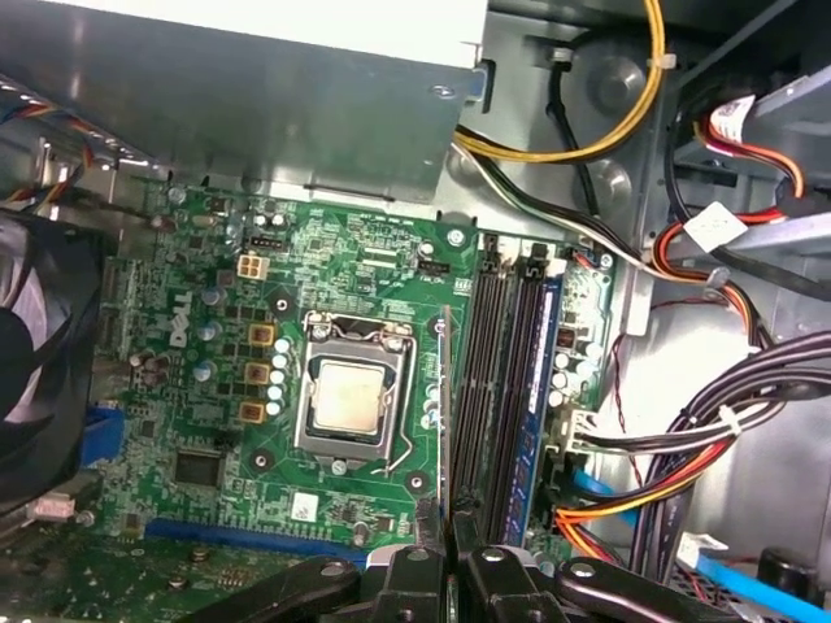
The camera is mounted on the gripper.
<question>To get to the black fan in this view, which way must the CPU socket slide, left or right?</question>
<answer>left</answer>
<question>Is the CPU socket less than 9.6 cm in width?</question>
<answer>yep</answer>
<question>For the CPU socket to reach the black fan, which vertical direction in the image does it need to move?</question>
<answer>up</answer>
